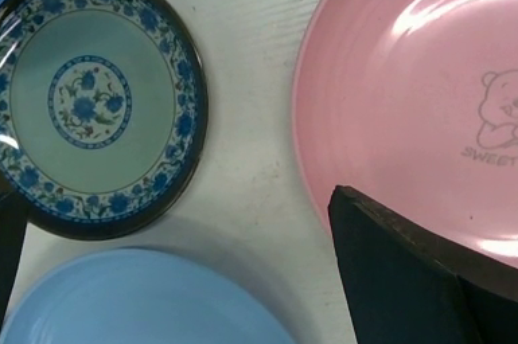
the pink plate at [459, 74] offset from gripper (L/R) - right: 5.1 in
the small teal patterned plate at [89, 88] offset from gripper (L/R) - left: 2.1 in
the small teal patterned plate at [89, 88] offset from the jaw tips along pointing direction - 5.2 in
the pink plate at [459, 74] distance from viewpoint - 9.7 in
